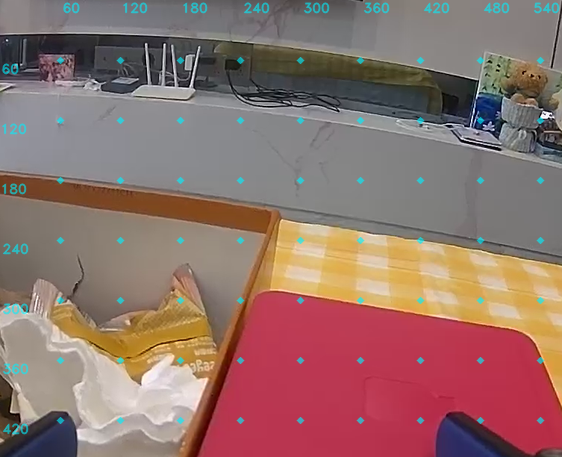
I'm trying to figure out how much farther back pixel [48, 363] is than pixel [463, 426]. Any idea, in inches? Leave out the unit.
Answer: 3.4
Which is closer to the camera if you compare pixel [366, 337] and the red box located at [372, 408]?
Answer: red box located at [372, 408]
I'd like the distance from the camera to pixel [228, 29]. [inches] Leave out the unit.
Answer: 70.2
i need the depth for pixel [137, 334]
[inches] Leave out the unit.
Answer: 11.5
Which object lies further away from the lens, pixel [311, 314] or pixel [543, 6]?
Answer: pixel [543, 6]
